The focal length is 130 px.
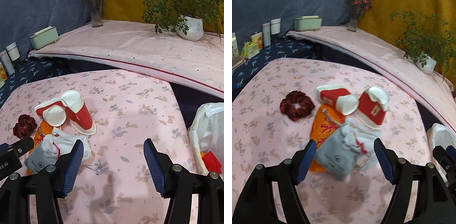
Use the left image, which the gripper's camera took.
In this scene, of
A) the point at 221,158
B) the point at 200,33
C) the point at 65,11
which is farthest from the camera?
the point at 65,11

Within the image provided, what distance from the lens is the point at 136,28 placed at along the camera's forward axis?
0.75m

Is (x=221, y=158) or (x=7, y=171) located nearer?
(x=7, y=171)

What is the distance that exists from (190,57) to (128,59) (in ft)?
0.81

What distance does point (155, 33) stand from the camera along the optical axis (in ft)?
2.06

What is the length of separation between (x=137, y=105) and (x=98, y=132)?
4.65 inches

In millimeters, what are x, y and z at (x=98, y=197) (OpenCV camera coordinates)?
(-24, 147, 194)

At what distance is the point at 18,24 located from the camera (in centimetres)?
61.2

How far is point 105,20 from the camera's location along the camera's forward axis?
1.04 meters

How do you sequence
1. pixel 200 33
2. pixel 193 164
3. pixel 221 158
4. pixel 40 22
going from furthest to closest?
pixel 40 22, pixel 200 33, pixel 221 158, pixel 193 164

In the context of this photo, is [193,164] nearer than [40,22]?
Yes

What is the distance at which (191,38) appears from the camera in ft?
1.73

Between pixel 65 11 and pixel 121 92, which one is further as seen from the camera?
pixel 65 11

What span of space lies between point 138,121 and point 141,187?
14.4cm

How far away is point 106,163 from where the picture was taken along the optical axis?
0.24 metres

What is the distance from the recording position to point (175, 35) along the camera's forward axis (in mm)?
604

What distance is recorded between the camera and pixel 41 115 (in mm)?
285

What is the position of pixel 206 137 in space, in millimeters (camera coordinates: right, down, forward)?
(300, 84, 341)

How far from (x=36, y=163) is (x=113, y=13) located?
48.42 inches

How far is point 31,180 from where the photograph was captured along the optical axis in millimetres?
67

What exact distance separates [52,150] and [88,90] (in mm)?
224

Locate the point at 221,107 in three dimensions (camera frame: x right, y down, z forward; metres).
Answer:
(0.286, -0.011, 0.260)

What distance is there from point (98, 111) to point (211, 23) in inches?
23.88
